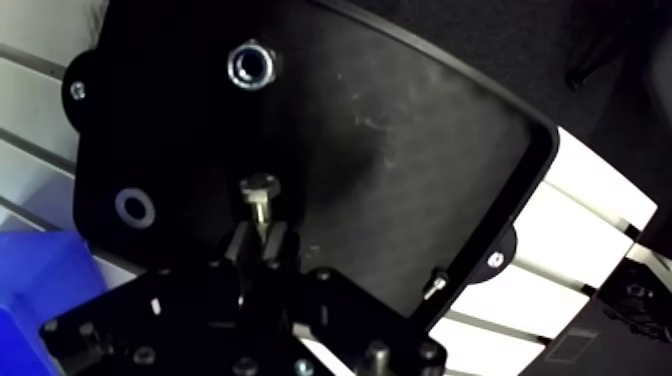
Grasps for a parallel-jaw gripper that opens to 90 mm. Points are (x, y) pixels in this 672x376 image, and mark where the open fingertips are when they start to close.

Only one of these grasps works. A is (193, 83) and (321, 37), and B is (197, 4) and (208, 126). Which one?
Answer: A

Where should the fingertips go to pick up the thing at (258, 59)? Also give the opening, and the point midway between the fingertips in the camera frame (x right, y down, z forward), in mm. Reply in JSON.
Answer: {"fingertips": [[226, 23], [287, 103]], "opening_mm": 41, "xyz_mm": [-30, -54, 144]}

